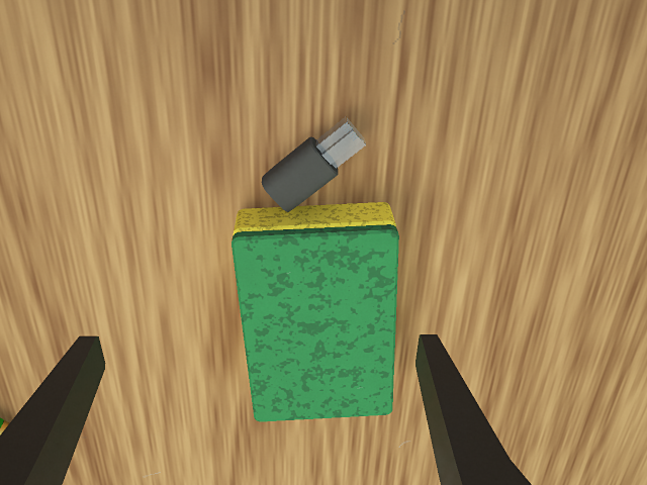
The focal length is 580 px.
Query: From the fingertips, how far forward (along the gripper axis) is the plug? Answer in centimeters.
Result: About 9.2 cm
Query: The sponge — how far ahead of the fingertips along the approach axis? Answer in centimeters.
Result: About 7.7 cm
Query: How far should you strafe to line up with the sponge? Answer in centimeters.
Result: 1.5 cm to the right
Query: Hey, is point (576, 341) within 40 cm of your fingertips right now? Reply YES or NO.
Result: YES
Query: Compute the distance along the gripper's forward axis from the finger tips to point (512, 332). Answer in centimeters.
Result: About 10.3 cm
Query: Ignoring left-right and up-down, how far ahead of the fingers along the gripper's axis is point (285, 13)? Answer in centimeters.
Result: About 10.8 cm
